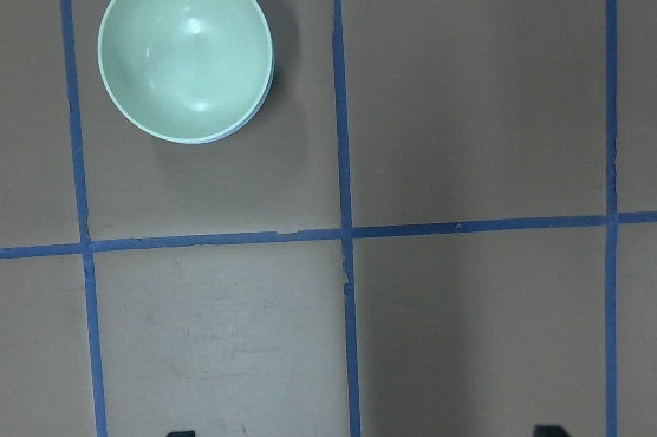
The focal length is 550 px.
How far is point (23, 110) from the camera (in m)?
0.500
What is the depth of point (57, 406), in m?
0.522
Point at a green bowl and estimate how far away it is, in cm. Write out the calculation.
Location: (186, 47)
Endpoints: (98, 52), (272, 52)
Span in pixels = 272 − 98 = 174 px
Real span ≈ 13.8 cm
Distance = focal length × real span ÷ span in pixels = 550 × 13.8 ÷ 174 = 43.6 cm
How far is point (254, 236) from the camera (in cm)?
50.6
